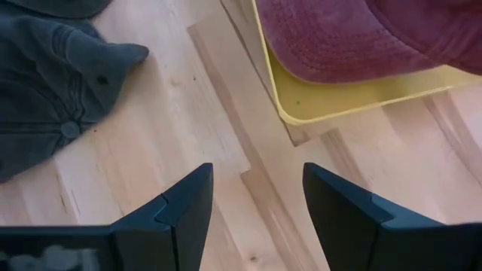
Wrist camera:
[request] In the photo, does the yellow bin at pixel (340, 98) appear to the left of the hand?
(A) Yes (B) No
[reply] B
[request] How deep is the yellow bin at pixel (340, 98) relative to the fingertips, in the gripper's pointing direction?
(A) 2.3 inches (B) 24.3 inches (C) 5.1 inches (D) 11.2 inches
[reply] C
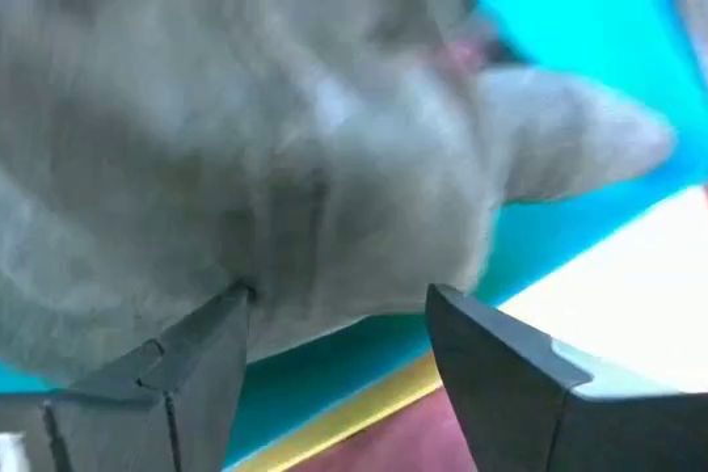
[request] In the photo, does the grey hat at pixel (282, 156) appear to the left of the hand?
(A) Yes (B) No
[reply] A
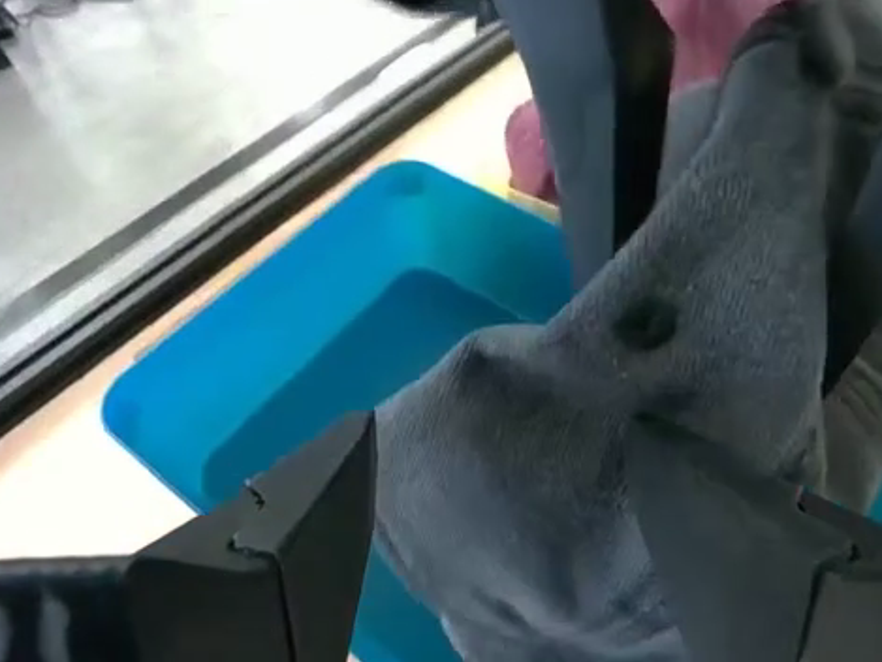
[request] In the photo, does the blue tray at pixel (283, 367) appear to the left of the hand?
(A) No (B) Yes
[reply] B
